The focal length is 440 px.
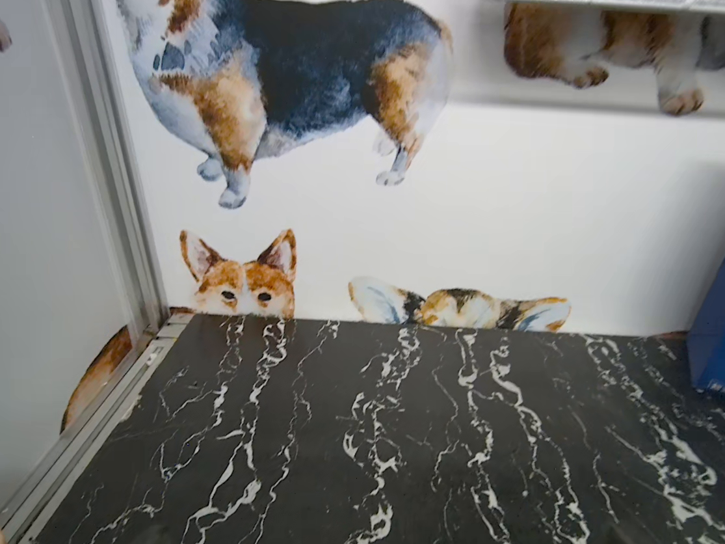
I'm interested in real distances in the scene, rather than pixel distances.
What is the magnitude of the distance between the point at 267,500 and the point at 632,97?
50.4 centimetres

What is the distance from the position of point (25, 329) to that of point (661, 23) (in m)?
0.654

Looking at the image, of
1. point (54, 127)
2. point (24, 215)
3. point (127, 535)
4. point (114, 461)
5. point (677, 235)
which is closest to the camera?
point (127, 535)

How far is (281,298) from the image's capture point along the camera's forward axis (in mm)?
575

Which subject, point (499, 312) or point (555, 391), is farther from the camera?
point (499, 312)

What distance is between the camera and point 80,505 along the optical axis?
327 mm

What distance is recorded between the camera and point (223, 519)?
31.7 cm

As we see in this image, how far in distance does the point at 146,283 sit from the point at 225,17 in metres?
0.298

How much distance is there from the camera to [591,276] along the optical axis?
1.738ft

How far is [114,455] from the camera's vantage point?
367 millimetres

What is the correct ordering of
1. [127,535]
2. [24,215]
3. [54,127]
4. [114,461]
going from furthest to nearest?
1. [54,127]
2. [24,215]
3. [114,461]
4. [127,535]

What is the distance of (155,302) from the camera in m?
0.571

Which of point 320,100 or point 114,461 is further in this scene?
point 320,100

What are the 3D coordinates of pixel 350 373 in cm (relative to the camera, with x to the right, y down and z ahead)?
(-1.1, 10.2, 45.8)

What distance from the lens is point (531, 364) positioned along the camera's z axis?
47.4 centimetres

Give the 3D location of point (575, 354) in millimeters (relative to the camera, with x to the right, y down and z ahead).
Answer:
(252, 92, 490)

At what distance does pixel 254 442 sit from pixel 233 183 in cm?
27.8

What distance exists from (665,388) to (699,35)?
1.105ft

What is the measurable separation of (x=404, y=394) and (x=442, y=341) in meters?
0.101

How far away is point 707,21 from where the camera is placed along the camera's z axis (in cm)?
42.0

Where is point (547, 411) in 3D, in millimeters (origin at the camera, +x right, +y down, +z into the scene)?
(183, 130, 410)

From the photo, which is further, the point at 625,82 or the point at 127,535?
the point at 625,82

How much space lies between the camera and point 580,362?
47.8 centimetres
